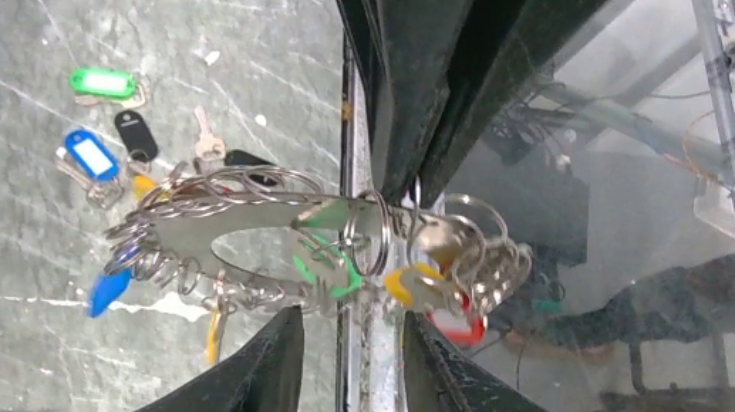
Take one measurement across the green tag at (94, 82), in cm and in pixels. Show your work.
Physical size ≈ 5.1 cm
Opposite edges: (70, 79), (136, 87)
Size in pixels = √((136 - 70)² + (87 - 79)²) = 66 px
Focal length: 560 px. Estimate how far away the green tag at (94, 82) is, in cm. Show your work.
Distance from the camera = focal length × physical size / size in pixels = 560 × 5.1 / 66 = 43.3 cm
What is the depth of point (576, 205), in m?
0.73
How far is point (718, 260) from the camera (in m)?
0.68
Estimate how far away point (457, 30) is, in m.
0.09
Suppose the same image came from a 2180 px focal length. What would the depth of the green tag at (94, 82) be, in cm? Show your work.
Distance from the camera = focal length × physical size / size in pixels = 2180 × 5.1 / 66 = 168.5 cm
